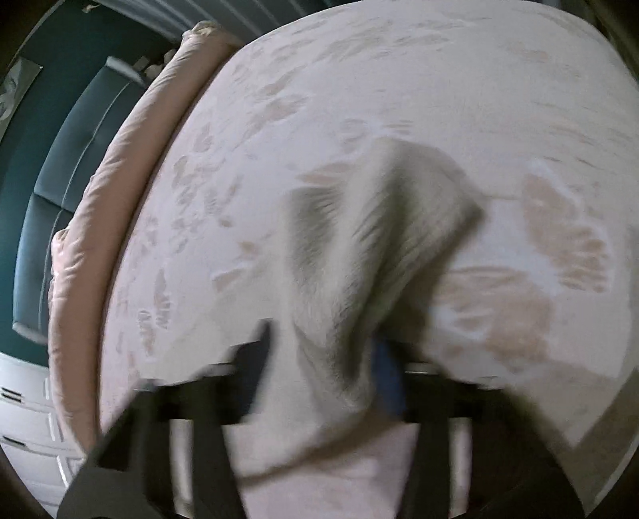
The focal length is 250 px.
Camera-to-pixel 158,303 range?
About 280 millimetres.
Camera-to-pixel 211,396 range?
About 61 millimetres.
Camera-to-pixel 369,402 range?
About 102 millimetres.
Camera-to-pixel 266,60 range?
About 344 millimetres.
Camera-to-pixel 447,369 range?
About 93 millimetres.
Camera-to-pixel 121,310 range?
About 406 millimetres.
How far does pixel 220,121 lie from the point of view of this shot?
About 344 millimetres.
